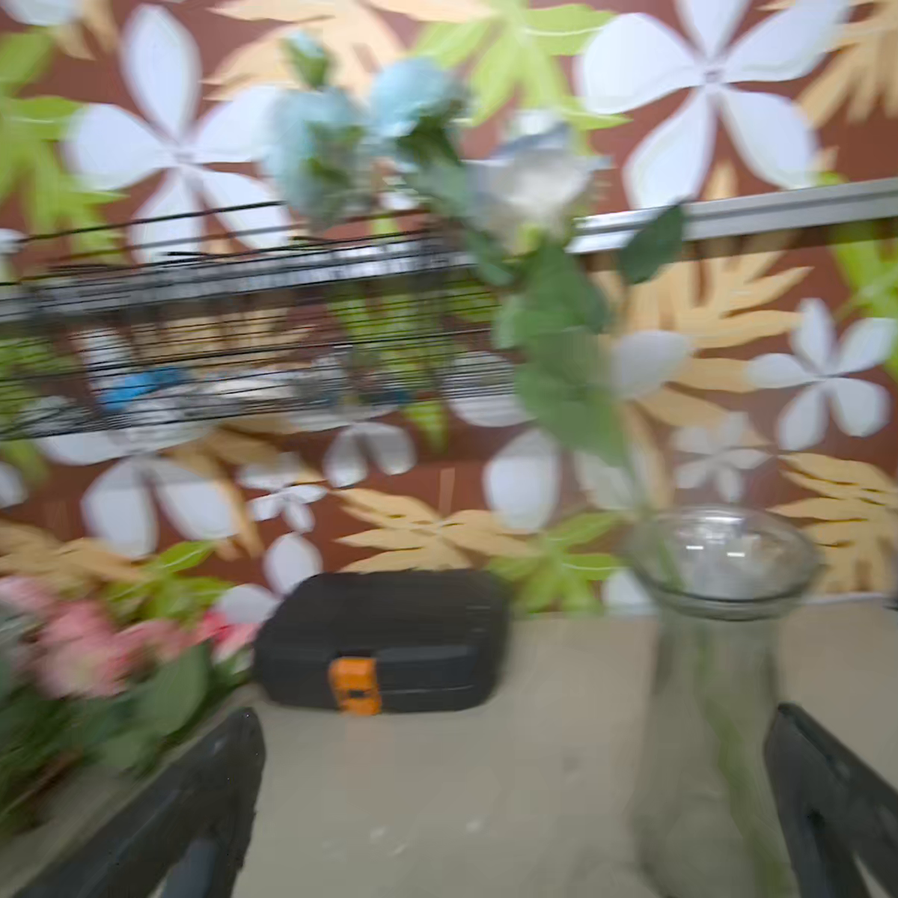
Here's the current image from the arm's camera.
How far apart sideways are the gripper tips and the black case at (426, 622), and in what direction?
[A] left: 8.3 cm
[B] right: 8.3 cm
A
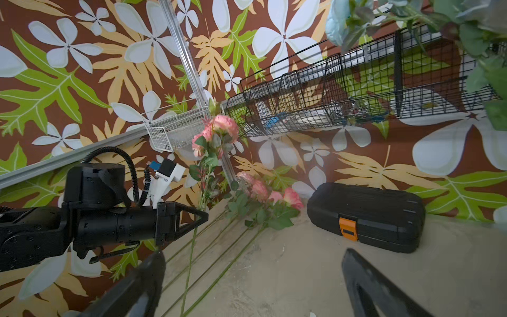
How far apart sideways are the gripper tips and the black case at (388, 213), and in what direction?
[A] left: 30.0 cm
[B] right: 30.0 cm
B
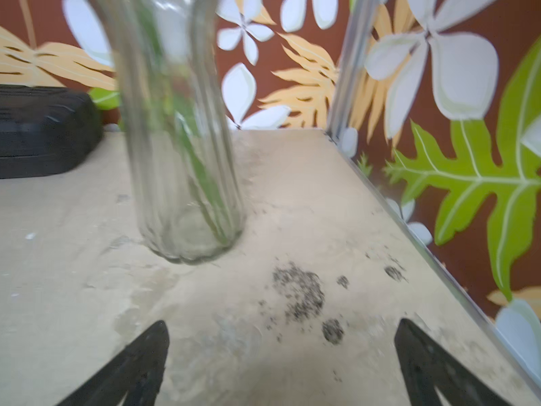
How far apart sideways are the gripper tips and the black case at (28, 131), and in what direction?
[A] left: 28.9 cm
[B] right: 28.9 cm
A
